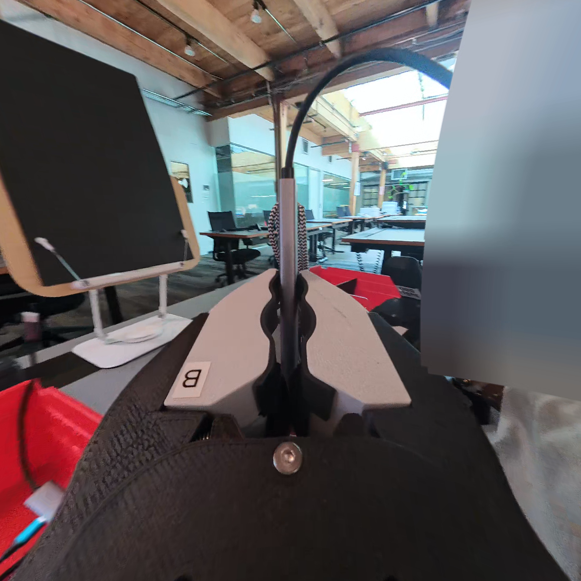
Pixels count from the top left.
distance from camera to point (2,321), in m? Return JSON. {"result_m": 1.28}
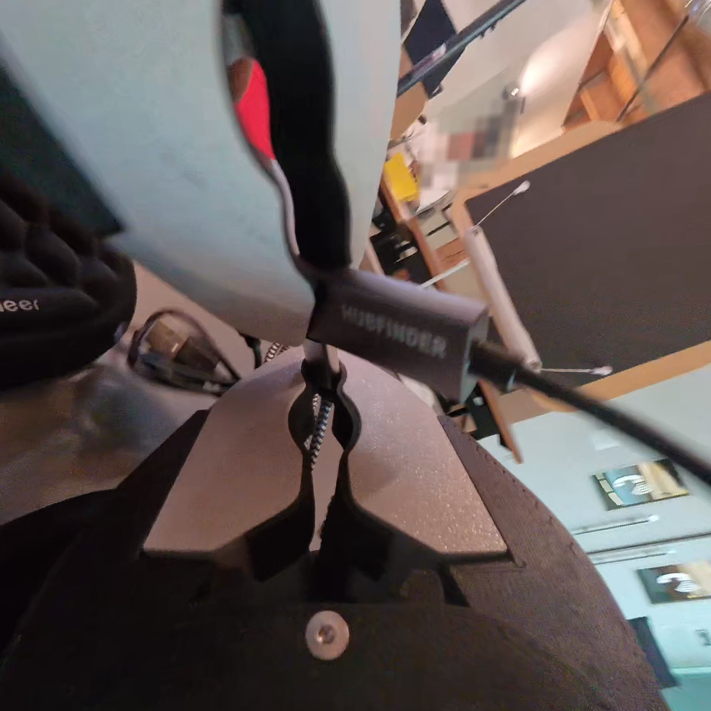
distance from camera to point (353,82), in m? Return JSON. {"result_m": 0.07}
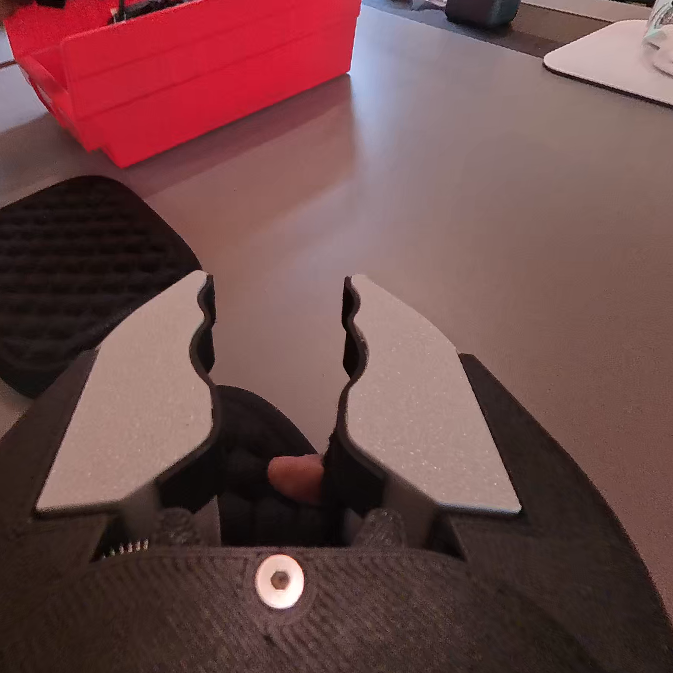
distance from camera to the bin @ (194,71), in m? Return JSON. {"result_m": 0.29}
